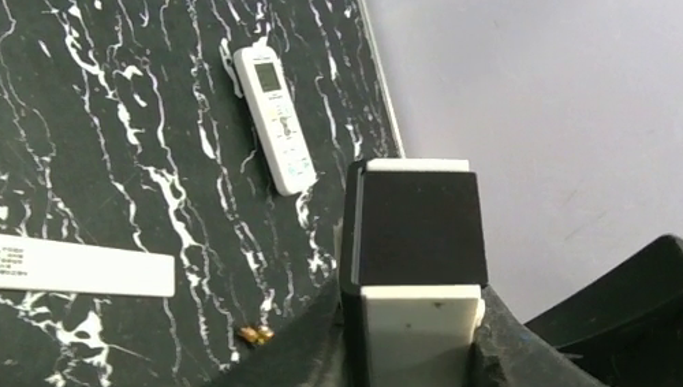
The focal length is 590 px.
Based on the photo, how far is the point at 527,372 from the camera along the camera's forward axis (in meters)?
0.081

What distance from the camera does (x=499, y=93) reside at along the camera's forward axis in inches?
30.48

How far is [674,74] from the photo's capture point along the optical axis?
2.176 ft

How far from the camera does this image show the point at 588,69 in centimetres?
71.3

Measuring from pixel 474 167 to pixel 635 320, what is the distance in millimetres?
638

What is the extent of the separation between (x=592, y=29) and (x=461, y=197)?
699 mm

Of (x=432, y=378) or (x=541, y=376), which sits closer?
(x=541, y=376)

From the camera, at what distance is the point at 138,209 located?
16.52 inches

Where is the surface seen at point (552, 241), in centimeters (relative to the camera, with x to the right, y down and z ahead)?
(28.7, 6.5, 77.2)

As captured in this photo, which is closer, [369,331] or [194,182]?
[369,331]

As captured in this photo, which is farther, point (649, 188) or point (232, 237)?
point (649, 188)

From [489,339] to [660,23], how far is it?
0.707 metres

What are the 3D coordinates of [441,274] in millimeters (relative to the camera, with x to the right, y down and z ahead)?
(16, 13, 93)

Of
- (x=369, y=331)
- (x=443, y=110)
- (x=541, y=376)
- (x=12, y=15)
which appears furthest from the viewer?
(x=443, y=110)

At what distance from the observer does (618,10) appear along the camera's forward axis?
68.4cm

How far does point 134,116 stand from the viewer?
43.4 cm

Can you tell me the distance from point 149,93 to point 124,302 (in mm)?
152

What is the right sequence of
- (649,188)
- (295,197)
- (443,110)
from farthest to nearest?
1. (443,110)
2. (649,188)
3. (295,197)

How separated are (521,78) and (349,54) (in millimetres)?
228

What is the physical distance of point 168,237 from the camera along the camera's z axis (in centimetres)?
43.5

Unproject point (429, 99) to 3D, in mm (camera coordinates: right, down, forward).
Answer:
(125, -132, 825)

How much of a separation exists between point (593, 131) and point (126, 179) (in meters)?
0.559

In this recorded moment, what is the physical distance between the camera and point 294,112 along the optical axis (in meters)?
0.601
